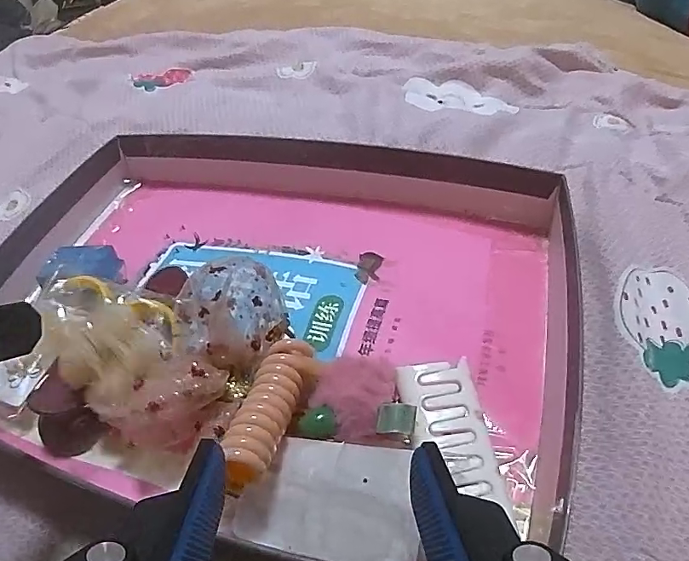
Work out how far pixel (439, 30) is from the camera's viewpoint.
1: 0.324 m
2: 0.627 m
Answer: 2
If you measured from the camera, would pixel (552, 402) or pixel (545, 245) be closer?
1: pixel (552, 402)
2: pixel (545, 245)
Answer: 1
how far is it pixel (256, 218) to pixel (552, 402)
1: 0.203 m
2: 0.420 m
Answer: 1
Give me the depth of pixel (256, 218).
1: 1.079 m
2: 0.318 m
3: 0.586 m
Answer: 2
Find the real distance, not the image one, between pixel (439, 30) and pixel (152, 536).
1: 0.358 m
2: 0.682 m
3: 0.188 m
Answer: 2
